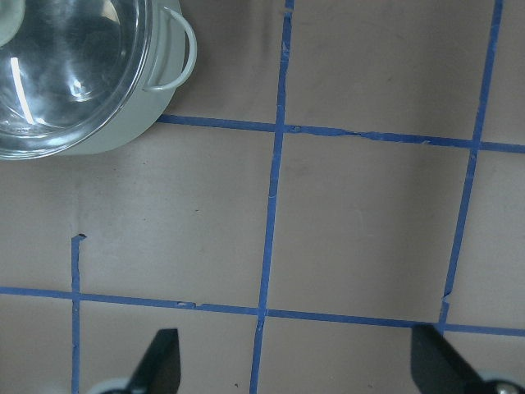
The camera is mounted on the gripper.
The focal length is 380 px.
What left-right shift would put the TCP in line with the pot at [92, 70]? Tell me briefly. 19.5 cm to the left.
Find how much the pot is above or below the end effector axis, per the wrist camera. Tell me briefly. Approximately 16.4 cm up.
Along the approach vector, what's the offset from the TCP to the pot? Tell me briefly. Still 26.3 cm.
